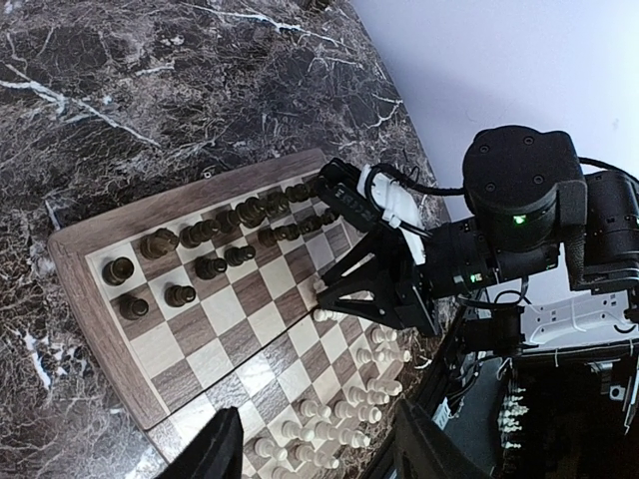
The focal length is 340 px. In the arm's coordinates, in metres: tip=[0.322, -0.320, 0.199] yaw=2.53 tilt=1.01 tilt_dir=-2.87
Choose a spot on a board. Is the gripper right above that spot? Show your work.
Board: at (245, 346)
Where the gripper would land: (149, 373)
Gap right in the image ≈ 0.077 m
Gap up in the image ≈ 0.020 m
Image right, in the arm's axes = (cos(yaw), sin(yaw)) = (cos(2.53), sin(2.53)) = (-0.819, 0.574)
Image up, in the arm's axes = (-sin(yaw), cos(yaw)) = (-0.574, -0.819)
Move = gap right × image right + gap up × image up = 0.077 × (-0.819, 0.574) + 0.020 × (-0.574, -0.819) = (-0.075, 0.028) m
New position = tip + move = (0.322, -0.320) + (-0.075, 0.028) = (0.247, -0.292) m
Length of the move = √((-0.075)² + 0.028²) = 0.080 m
Lined up (within 0.02 m)? 0.080 ≥ 0.02, so no
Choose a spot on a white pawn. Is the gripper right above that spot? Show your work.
White pawn: at (267, 449)
Where the gripper would land: (149, 373)
Gap right in the image ≈ 0.096 m
Gap up in the image ≈ -0.067 m
Image right, in the arm's axes = (cos(yaw), sin(yaw)) = (cos(2.53), sin(2.53)) = (-0.819, 0.574)
Image up, in the arm's axes = (-sin(yaw), cos(yaw)) = (-0.574, -0.819)
Move = gap right × image right + gap up × image up = 0.096 × (-0.819, 0.574) + (-0.067) × (-0.574, -0.819) = (-0.040, 0.110) m
New position = tip + move = (0.322, -0.320) + (-0.040, 0.110) = (0.282, -0.210) m
Length of the move = √((-0.040)² + 0.110²) = 0.117 m
Lined up (within 0.02 m)? 0.117 ≥ 0.02, so no
